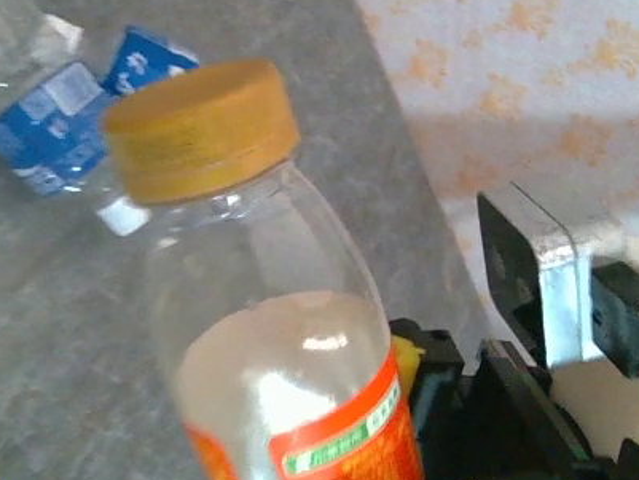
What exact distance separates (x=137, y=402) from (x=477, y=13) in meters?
0.537

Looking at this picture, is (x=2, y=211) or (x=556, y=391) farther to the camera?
(x=2, y=211)

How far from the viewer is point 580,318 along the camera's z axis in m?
0.158

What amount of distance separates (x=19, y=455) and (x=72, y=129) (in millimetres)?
162

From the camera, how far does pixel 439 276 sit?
26.53 inches

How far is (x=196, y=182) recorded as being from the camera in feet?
0.416

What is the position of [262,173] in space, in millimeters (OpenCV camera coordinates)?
(-12, -14, 132)

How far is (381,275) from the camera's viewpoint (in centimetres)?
59.2

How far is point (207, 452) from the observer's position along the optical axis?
0.152 meters

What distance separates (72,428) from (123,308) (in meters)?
0.074

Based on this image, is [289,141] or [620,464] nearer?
[620,464]

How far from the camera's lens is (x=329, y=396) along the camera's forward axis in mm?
143

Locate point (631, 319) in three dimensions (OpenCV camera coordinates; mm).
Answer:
(71, 18, 145)

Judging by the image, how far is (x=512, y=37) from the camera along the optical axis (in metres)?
0.663

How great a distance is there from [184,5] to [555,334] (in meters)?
0.414

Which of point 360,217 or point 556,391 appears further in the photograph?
point 360,217

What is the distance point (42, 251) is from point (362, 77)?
0.421 metres

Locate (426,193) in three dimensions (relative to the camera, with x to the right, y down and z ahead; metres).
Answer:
(0.118, -0.052, 0.704)

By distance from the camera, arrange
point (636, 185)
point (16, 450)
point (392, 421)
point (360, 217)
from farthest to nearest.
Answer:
point (636, 185), point (360, 217), point (16, 450), point (392, 421)

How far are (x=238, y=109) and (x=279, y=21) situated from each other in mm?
482

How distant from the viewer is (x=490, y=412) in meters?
0.197

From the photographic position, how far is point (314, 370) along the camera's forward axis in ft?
0.465

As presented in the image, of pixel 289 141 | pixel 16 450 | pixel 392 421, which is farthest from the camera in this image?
pixel 16 450
